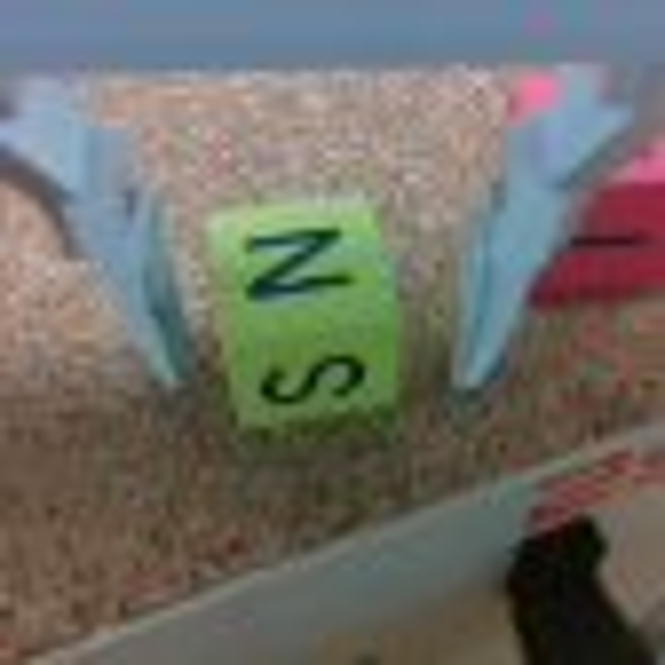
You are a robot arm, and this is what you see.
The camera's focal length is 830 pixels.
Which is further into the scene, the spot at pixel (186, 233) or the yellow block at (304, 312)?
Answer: The spot at pixel (186, 233)
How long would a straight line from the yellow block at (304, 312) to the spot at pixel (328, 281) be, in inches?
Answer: 0.3 in
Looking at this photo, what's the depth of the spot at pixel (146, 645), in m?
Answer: 0.166 m
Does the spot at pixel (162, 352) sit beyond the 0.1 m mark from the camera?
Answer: Yes
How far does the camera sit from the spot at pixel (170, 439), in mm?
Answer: 171 mm
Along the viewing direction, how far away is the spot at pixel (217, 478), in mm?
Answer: 167 mm
